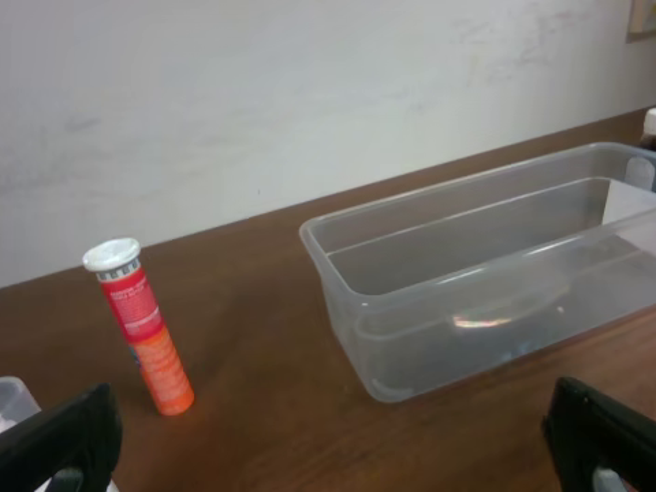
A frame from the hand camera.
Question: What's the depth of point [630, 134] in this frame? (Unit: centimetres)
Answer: 73.7 centimetres.

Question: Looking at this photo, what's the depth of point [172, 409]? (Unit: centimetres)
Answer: 33.4 centimetres.

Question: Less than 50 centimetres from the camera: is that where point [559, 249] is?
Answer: Yes.

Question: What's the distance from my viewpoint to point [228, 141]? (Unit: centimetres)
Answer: 60.9 centimetres.

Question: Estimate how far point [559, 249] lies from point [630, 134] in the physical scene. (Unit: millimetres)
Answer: 607 millimetres.

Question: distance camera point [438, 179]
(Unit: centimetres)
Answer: 68.6 centimetres.

